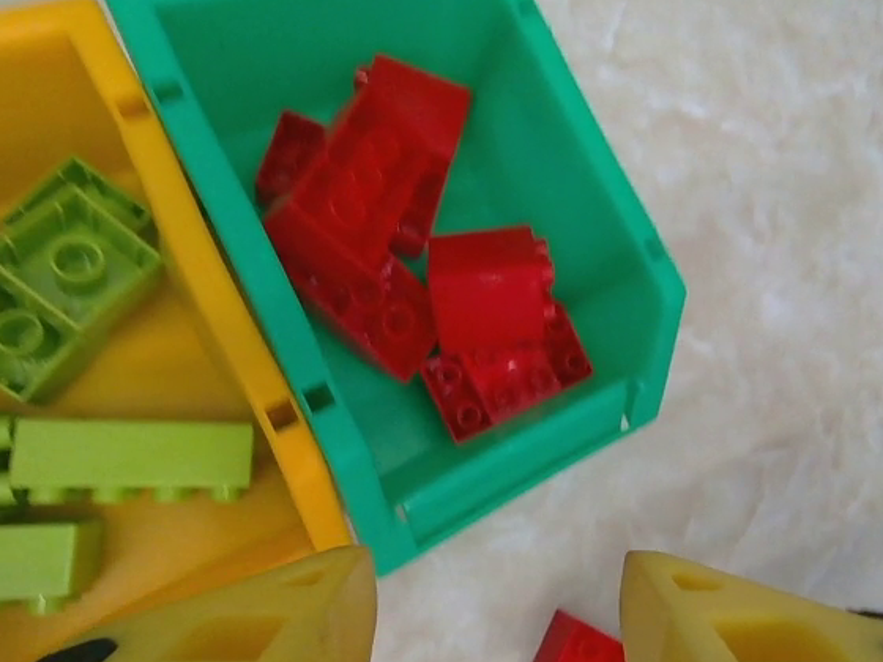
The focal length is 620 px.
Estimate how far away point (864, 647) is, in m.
0.063
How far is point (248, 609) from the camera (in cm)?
7.1
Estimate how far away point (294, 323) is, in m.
0.157
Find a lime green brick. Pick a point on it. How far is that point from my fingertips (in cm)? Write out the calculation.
Where the fingertips would meet: at (499, 579), depth ≈ 9.4 cm
Lime green brick: at (65, 457), depth ≈ 17.6 cm
Ahead = object depth - fingertip depth = 17.6 - 9.4 = 8.2 cm
Right of the fingertips ≈ -12.4 cm
Down from the fingertips ≈ -0.4 cm
Straight-line distance = √(ahead² + right² + down²) = √(8.2² + (-12.4)² + (-0.4)²) = 14.9 cm
